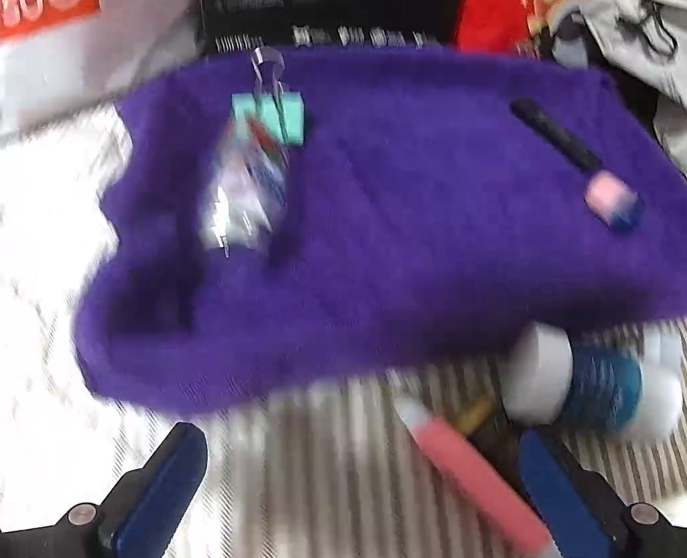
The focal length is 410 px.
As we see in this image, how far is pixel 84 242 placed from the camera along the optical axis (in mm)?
199

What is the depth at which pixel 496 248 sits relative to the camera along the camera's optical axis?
0.639 feet

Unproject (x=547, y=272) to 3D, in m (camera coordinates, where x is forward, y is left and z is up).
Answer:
(0.187, -0.101, 0.004)

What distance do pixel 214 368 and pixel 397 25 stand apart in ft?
0.999

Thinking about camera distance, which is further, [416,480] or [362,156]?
[362,156]

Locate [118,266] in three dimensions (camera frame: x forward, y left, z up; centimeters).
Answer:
(14.1, 8.6, 0.6)

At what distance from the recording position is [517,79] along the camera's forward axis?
26.9 cm

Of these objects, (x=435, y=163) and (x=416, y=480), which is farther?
(x=435, y=163)

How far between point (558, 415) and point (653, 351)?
0.069m

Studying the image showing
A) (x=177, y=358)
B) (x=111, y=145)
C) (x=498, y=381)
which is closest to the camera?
(x=177, y=358)

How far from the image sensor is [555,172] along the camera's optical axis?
0.765 feet

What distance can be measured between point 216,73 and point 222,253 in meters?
0.148

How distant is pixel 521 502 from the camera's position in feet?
0.392

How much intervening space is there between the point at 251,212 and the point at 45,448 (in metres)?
0.141

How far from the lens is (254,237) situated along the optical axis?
0.545 ft

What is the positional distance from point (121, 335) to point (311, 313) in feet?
0.252

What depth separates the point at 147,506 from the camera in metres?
0.070

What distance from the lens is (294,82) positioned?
0.253 metres

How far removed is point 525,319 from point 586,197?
0.407ft

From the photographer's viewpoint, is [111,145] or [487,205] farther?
[111,145]

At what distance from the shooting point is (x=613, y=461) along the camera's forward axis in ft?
0.452

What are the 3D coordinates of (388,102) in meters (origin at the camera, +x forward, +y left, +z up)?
(0.262, -0.029, 0.121)

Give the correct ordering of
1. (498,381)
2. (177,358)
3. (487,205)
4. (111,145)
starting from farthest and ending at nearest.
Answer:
(111,145)
(487,205)
(498,381)
(177,358)
